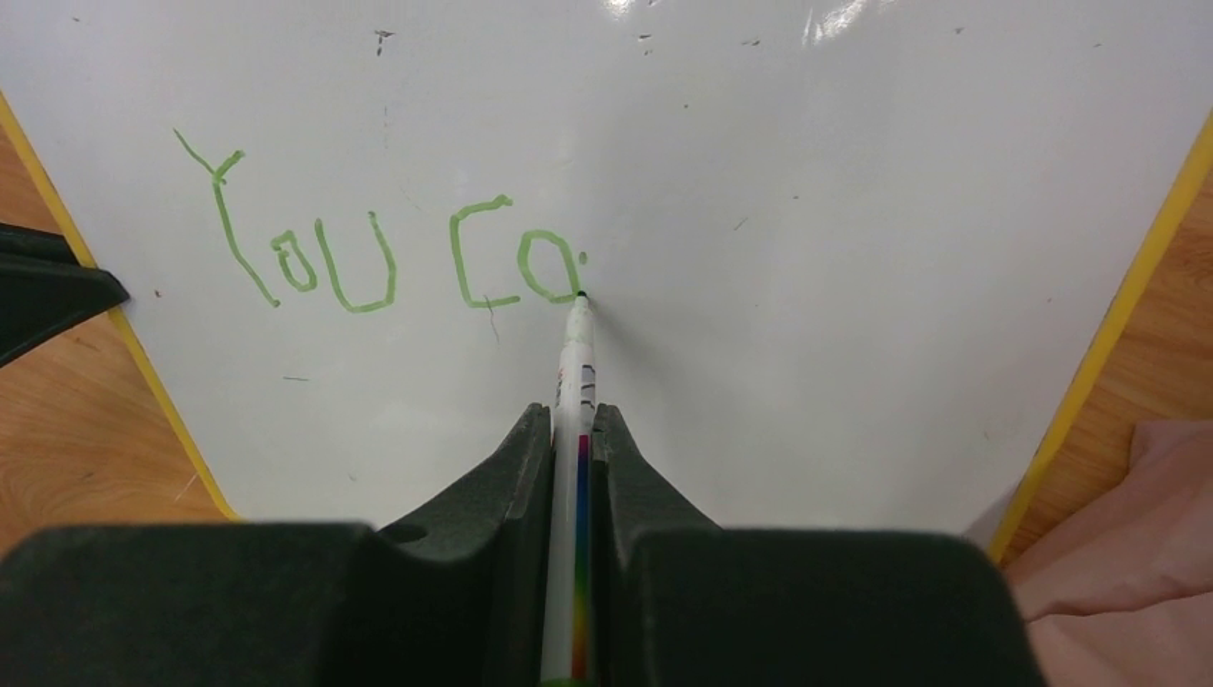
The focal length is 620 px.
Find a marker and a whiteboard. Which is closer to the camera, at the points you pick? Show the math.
Marker: pixel (567, 647), depth ≈ 9.5 cm
Whiteboard: pixel (840, 186), depth ≈ 16.6 cm
Depths: 9.5 < 16.6
Answer: marker
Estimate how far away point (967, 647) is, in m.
0.03
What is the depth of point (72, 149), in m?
0.20
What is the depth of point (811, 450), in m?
0.22
